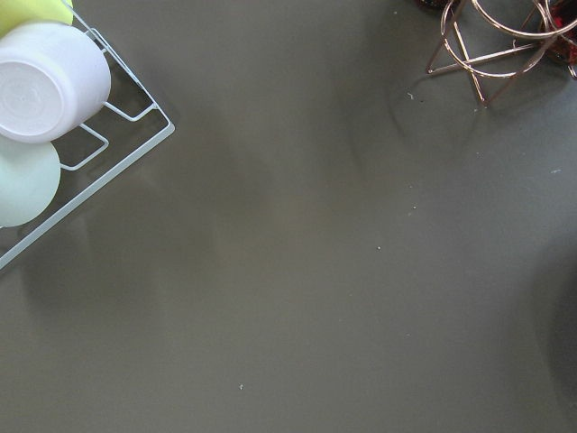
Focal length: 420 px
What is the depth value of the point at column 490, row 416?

I'd estimate 0.354 m.

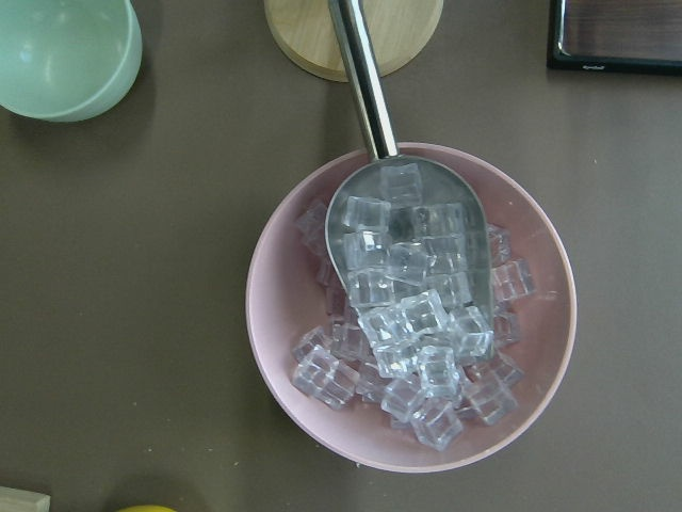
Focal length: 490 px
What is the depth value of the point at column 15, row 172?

I'd estimate 0.435 m.

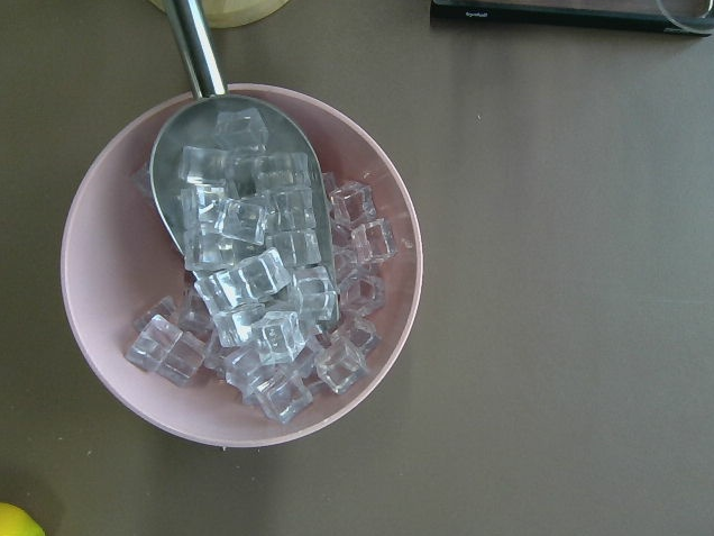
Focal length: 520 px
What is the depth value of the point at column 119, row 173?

I'd estimate 0.304 m.

